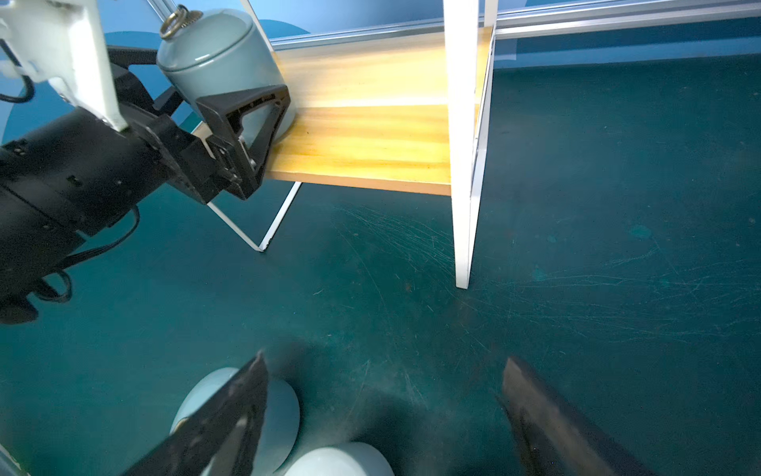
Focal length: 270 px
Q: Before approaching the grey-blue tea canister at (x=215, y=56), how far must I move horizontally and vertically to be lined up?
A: Left 4.7in and up 4.1in.
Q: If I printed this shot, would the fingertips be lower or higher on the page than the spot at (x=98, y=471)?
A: Higher.
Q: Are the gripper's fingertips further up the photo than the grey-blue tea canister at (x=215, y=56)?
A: No.
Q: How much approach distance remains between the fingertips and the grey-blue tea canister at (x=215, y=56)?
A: 6.1in.
